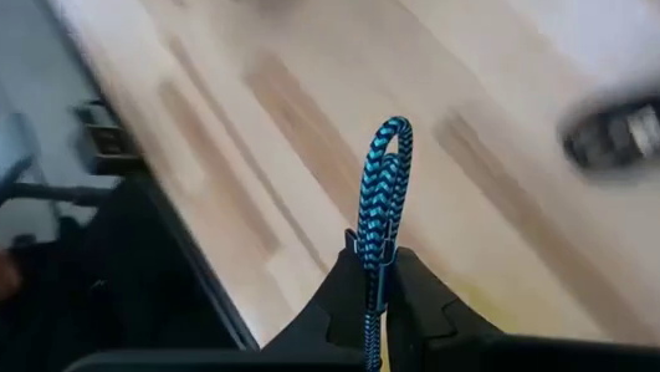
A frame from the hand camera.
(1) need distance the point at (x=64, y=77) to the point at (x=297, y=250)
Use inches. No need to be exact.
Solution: around 16 inches
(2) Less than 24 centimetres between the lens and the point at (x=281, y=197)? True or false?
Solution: false
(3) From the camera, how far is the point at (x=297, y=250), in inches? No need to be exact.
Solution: around 13 inches
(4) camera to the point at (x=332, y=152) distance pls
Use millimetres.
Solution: around 322 millimetres
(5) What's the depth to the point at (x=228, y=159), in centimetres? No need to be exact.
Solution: around 38 centimetres
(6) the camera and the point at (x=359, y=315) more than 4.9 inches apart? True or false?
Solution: false
